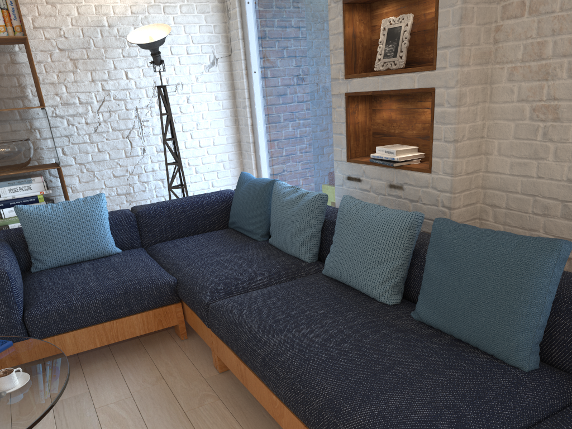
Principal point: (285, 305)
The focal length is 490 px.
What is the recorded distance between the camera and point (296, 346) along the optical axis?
1835 mm

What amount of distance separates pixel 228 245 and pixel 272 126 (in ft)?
4.87

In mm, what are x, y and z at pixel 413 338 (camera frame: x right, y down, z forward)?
(473, 122, 1804)

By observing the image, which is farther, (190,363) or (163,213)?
(163,213)

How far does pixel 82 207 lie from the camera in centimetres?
300

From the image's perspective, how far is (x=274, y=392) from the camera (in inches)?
70.8

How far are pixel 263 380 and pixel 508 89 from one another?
1.57m

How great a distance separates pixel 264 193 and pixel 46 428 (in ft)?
5.99

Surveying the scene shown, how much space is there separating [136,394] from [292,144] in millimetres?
2398

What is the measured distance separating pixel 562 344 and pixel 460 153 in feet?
3.25

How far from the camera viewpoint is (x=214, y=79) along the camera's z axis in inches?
166

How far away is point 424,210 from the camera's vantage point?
7.85ft

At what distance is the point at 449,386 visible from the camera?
1.50m

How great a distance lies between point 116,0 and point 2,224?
74.6 inches

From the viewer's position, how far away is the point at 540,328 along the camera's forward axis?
1536mm

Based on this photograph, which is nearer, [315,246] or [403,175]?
[403,175]

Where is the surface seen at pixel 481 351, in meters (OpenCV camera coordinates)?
(0.67, 0.16, 1.68)

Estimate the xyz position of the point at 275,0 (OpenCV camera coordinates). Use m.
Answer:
(-0.08, -2.23, 3.56)

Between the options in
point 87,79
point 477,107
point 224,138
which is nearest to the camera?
point 477,107

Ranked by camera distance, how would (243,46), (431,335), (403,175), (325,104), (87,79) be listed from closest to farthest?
(431,335), (403,175), (325,104), (87,79), (243,46)

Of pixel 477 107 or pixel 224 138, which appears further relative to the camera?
pixel 224 138

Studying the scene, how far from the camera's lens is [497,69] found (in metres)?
2.05

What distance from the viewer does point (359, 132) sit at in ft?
9.19
